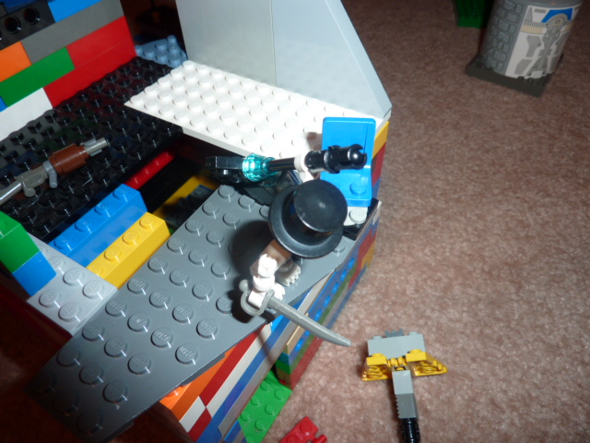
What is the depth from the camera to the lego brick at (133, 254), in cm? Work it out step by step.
Edges: (161, 218), (102, 278)
Actual size parallel to the image plane ≈ 2.9 cm
Apparent size = √((161 − 102)² + (278 − 218)²) = 84 px
Focal length ≈ 430 px
Depth = focal length × actual size ÷ apparent size = 430 × 2.9 ÷ 84 = 14.8 cm
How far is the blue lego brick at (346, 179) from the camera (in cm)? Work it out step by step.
Edges: (353, 117), (349, 206)
Actual size parallel to the image plane ≈ 2.8 cm
Apparent size = √((353 − 349)² + (206 − 117)²) = 89 px
Depth = focal length × actual size ÷ apparent size = 430 × 2.8 ÷ 89 = 13.5 cm
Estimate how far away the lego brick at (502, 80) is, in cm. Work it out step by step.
Edges: (466, 65), (546, 87)
Actual size parallel to the image plane ≈ 7.7 cm
Apparent size = √((546 − 466)² + (87 − 65)²) = 83 px
Depth = focal length × actual size ÷ apparent size = 430 × 7.7 ÷ 83 = 39.9 cm
